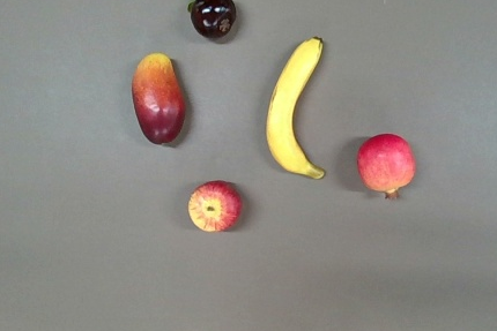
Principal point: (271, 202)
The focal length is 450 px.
> I need the 3D location of the banana in the camera's coordinate frame (x forward, y right, z up). What is it in cm?
(61.2, 2.1, 6.9)
> x, y, z in cm of the apple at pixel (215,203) relative to the camera (x forward, y right, z up)?
(58.9, -7.4, -0.2)
